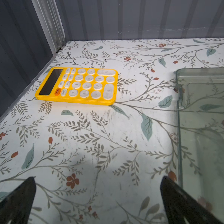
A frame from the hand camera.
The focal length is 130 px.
For alignment with the yellow calculator seen at (79, 85), would you move the gripper left or right?
The yellow calculator seen at (79, 85)? left.

How far is the yellow calculator seen at (79, 85) beyond where the jaws currently end, along the gripper axis? (in millimetres)
Estimated 159 millimetres.

